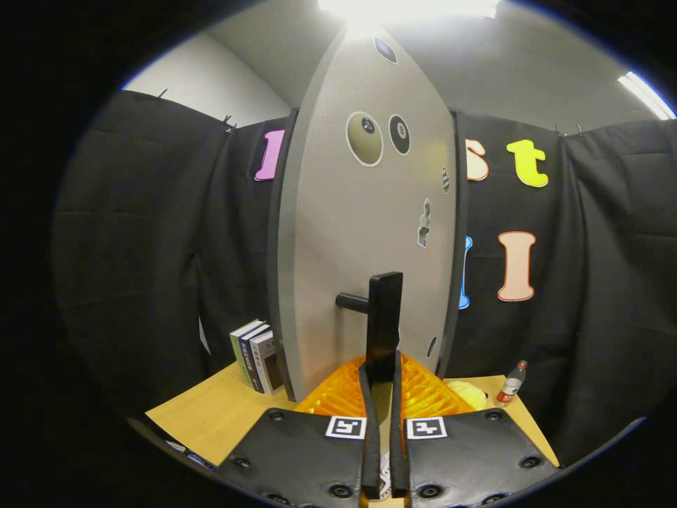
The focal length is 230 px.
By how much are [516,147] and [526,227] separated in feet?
1.296

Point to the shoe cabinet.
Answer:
[355,239]

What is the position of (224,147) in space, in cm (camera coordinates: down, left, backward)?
(-63.2, 63.5, -98.6)

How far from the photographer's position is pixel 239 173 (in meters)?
0.930

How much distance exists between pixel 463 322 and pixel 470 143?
803 millimetres

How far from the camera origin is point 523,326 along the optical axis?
62.6 cm

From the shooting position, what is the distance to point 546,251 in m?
0.597

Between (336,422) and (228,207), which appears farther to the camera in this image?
(228,207)

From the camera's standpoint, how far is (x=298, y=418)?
6.7cm

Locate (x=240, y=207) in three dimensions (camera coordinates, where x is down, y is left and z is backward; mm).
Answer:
(-226, 430, -922)

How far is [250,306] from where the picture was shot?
0.913 metres

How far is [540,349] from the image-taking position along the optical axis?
563 mm

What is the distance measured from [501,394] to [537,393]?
0.434 m

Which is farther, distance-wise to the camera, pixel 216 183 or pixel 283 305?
pixel 216 183

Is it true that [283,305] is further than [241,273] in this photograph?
No

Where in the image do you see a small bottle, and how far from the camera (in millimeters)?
[513, 383], 407 millimeters

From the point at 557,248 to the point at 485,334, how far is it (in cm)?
47.9

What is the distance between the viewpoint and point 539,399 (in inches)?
20.20

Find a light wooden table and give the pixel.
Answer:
(213,413)

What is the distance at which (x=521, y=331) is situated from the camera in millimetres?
627
